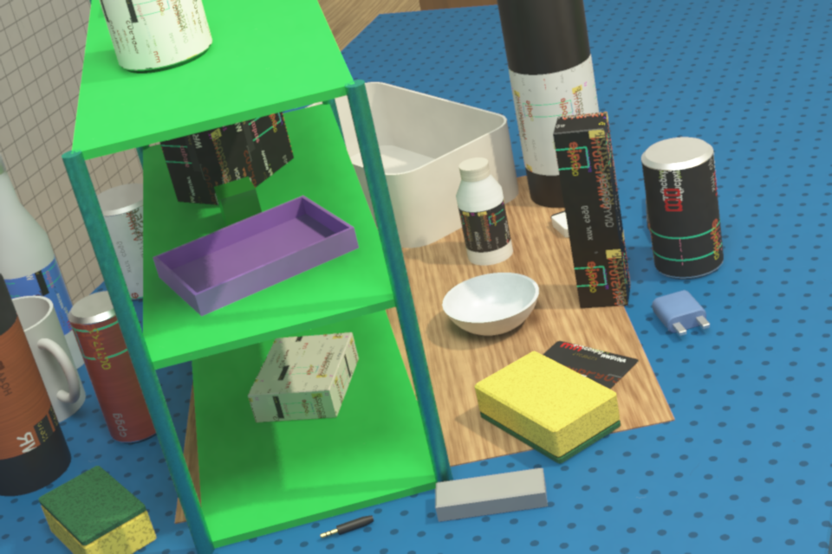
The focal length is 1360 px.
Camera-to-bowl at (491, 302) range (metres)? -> about 1.309 metres
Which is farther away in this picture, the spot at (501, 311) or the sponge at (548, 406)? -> the spot at (501, 311)
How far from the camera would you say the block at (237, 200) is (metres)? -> about 1.150 metres
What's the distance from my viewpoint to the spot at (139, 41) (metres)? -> about 1.015 metres
